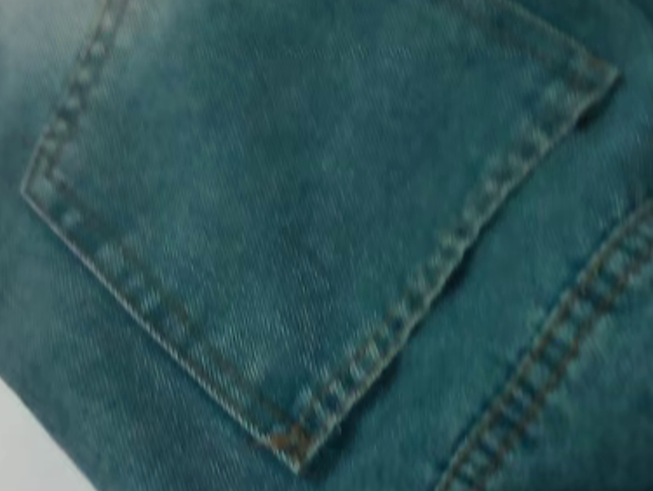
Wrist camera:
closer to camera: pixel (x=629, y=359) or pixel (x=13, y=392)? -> Comparing how far pixel (x=629, y=359) and pixel (x=13, y=392) are from the camera, the nearer is pixel (x=629, y=359).
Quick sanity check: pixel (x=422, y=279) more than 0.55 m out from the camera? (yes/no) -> no
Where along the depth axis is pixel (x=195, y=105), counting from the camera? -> Pixel (x=195, y=105) is at a depth of 0.289 m.
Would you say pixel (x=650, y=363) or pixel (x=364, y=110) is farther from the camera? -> Out of pixel (x=650, y=363) and pixel (x=364, y=110), the one further from the camera is pixel (x=364, y=110).
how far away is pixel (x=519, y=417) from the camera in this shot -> The camera is separated from pixel (x=519, y=417) by 0.228 m.
